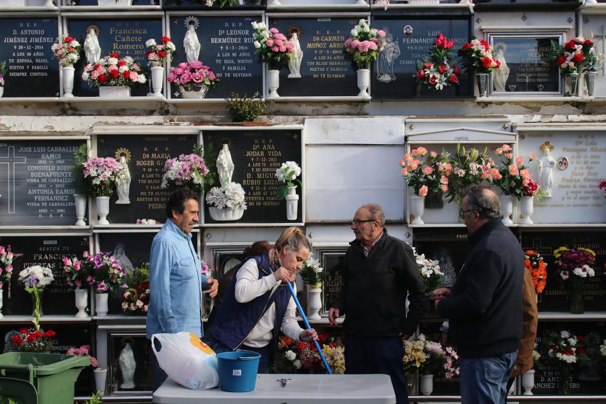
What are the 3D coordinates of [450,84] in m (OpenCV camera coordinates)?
(1.55, -1.23, 6.68)

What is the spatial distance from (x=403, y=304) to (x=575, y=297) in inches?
98.8

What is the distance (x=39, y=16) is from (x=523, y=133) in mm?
5317

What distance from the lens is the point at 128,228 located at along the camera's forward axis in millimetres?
6531

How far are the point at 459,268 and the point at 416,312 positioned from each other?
2.00 meters

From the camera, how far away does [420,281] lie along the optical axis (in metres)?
4.85

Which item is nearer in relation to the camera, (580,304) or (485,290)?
(485,290)

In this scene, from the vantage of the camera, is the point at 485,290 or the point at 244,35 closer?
the point at 485,290

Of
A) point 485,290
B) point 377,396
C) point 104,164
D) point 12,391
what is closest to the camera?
point 377,396

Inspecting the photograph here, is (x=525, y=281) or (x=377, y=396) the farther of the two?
(x=525, y=281)

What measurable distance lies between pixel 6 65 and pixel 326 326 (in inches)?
174

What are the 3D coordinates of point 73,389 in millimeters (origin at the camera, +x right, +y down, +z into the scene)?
(-1873, 1529, 5207)

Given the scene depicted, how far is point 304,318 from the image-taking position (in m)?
4.36

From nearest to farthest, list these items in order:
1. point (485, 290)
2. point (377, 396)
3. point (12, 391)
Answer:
point (377, 396), point (485, 290), point (12, 391)

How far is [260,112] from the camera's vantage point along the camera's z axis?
6.73 meters

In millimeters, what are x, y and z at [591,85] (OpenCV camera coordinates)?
(3044, -1236, 6738)

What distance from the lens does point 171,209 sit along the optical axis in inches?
186

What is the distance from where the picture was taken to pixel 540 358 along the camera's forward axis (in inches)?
257

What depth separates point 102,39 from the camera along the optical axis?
272 inches

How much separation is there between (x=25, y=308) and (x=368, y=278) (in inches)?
150

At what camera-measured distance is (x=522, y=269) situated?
420 centimetres

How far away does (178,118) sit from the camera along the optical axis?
6.86 metres

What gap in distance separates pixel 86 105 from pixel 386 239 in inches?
149
